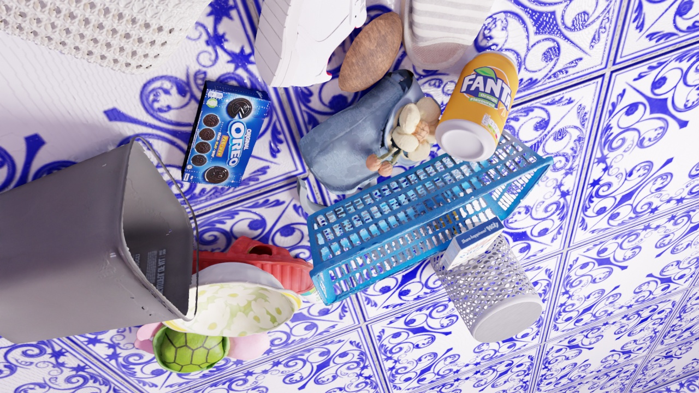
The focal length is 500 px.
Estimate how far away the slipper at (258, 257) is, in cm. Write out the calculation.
Opposite edges: (198, 253), (312, 281)
Physical size across the line of sight ≈ 19.3 cm
Apparent size = sqrt((312 - 198)^2 + (281 - 253)^2) = 117 px
Distance from the camera = focal length * physical size / apparent size = 500 * 19.3 / 117 = 82.5 cm
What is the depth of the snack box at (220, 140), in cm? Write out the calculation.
Opposite edges: (238, 86), (212, 184)
Physical size across the line of sight ≈ 13.4 cm
Apparent size = sqrt((238 - 212)^2 + (184 - 86)^2) = 101 px
Distance from the camera = focal length * physical size / apparent size = 500 * 13.4 / 101 = 66.3 cm
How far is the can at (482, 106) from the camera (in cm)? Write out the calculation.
Opposite edges: (499, 52), (458, 159)
Physical size across the line of sight ≈ 15.2 cm
Apparent size = sqrt((499 - 458)^2 + (159 - 52)^2) = 115 px
Distance from the camera = focal length * physical size / apparent size = 500 * 15.2 / 115 = 66.1 cm
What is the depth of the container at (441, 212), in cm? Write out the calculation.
Opposite edges: (310, 275), (552, 158)
Physical size across the line of sight ≈ 41.1 cm
Apparent size = sqrt((552 - 310)^2 + (275 - 158)^2) = 269 px
Distance from the camera = focal length * physical size / apparent size = 500 * 41.1 / 269 = 76.4 cm
